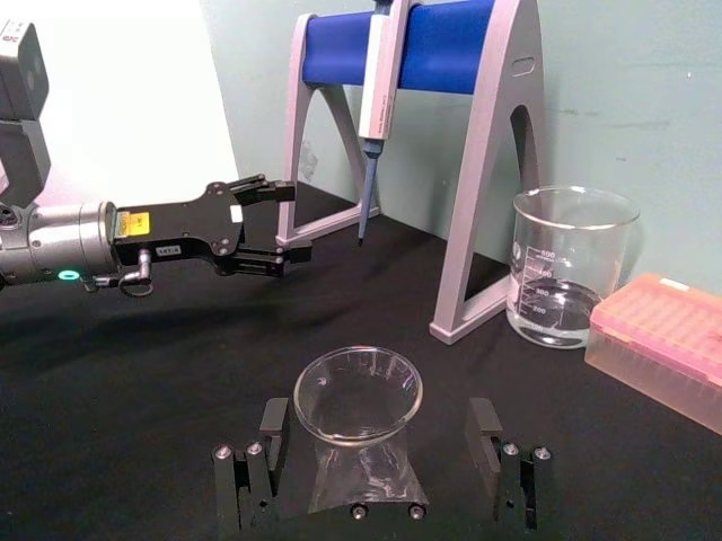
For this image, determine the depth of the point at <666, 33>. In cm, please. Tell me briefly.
Measured from the camera, the point at <666, 33> is 32.0 centimeters away.
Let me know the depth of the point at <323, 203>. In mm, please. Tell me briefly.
The point at <323, 203> is at a depth of 730 millimeters.
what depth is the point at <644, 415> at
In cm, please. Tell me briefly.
Measured from the camera, the point at <644, 415> is 31.2 centimeters away.
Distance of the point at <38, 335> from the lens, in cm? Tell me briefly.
The depth of the point at <38, 335> is 45.2 centimeters.
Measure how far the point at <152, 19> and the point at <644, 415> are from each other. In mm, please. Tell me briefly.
Measured in 3D, the distance from the point at <152, 19> to the point at <644, 415> is 994 millimeters.
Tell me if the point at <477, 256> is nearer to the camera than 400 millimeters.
No.
